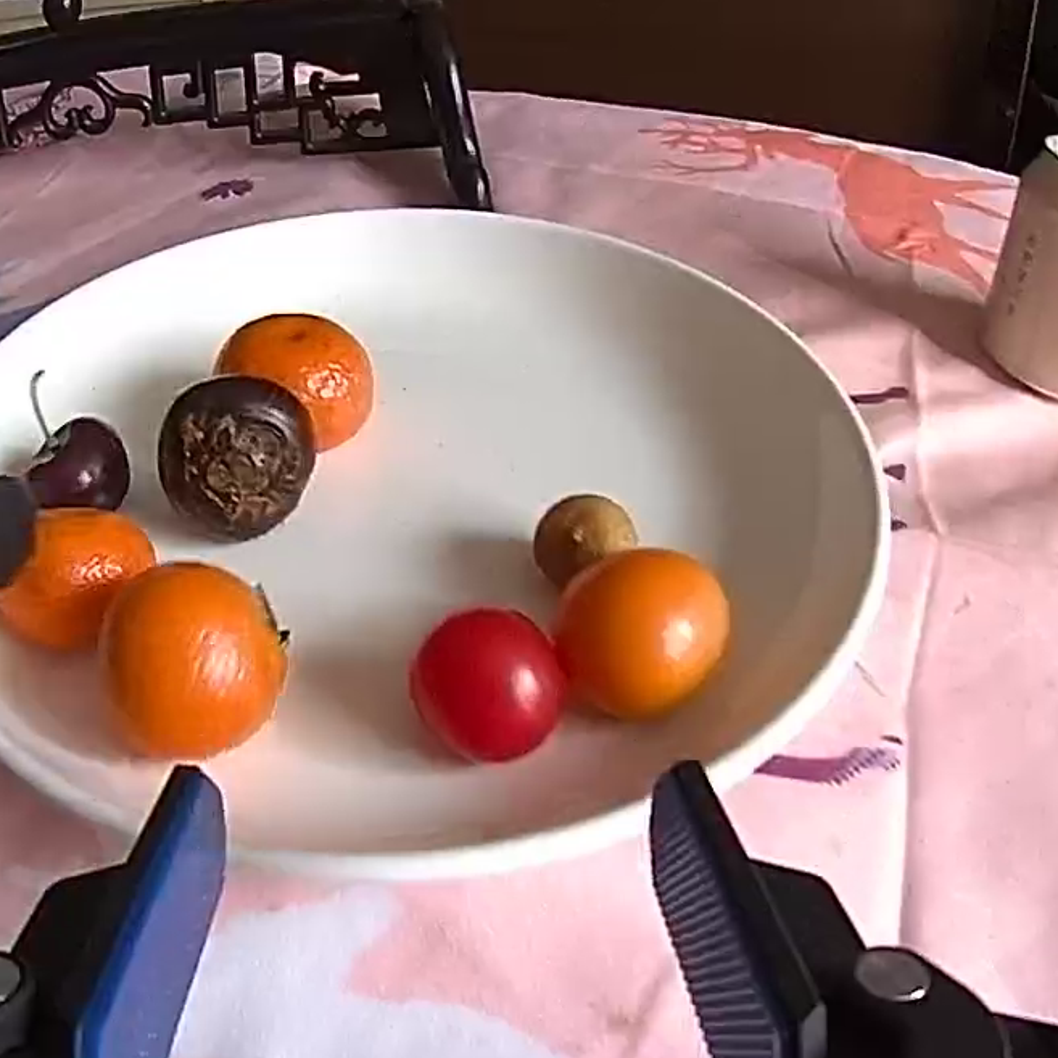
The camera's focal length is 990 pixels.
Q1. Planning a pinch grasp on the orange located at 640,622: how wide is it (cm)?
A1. 4 cm

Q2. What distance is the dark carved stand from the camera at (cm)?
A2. 44 cm

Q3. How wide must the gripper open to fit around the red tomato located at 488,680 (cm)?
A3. 3 cm

